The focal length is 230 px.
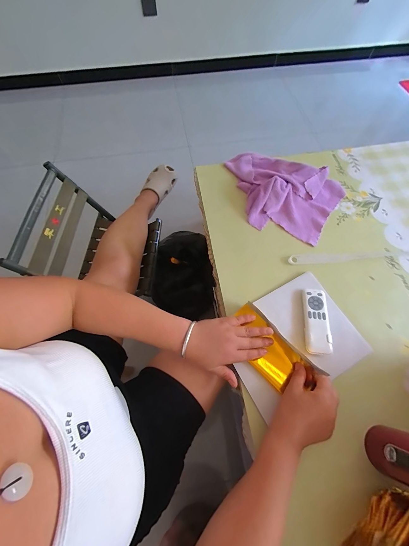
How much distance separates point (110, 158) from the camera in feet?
4.254

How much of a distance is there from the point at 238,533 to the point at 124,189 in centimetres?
162.9

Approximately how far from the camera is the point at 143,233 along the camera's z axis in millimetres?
765

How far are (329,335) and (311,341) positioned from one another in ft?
0.126

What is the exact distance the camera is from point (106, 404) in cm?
29.9

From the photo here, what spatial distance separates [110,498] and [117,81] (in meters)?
2.044

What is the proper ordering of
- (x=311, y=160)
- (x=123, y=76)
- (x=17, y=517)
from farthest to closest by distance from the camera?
(x=123, y=76), (x=311, y=160), (x=17, y=517)

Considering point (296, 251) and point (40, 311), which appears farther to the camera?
point (296, 251)

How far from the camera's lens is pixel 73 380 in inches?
10.96

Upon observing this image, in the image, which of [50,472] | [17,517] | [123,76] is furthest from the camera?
[123,76]

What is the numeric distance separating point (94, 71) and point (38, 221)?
4.668 feet

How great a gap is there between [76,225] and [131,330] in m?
0.517

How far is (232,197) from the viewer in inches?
23.28

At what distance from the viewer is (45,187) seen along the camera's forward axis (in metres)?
0.651

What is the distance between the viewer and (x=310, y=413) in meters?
0.332

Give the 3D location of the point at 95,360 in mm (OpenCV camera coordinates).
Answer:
(-156, 125, 325)

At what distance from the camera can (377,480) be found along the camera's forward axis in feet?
1.153

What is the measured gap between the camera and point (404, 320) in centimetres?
46.7

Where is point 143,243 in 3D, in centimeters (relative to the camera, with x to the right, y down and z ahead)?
(-20.5, -10.0, 76.0)

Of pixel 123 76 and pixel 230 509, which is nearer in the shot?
pixel 230 509

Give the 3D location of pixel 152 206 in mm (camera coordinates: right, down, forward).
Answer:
(-206, -263, 892)

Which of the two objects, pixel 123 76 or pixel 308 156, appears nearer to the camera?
pixel 308 156

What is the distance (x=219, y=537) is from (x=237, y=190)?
640 millimetres
